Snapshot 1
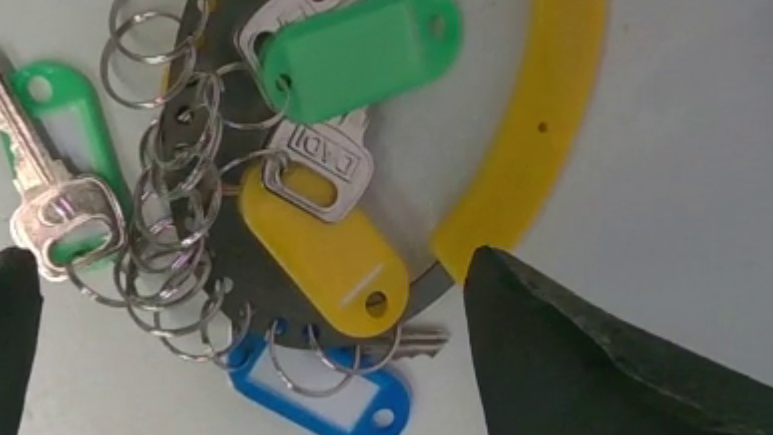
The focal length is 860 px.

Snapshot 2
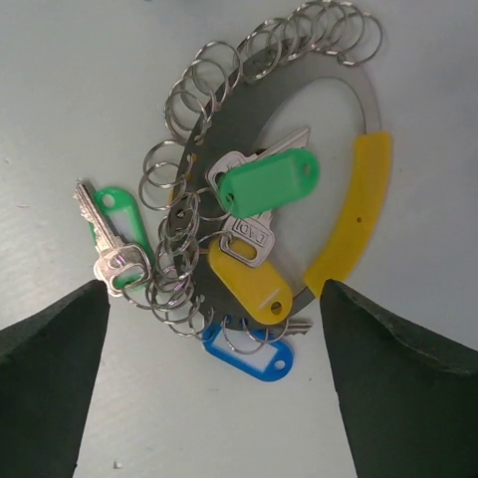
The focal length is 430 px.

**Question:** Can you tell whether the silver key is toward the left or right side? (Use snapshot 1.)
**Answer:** Left.

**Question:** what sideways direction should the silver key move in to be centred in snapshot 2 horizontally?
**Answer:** Right.

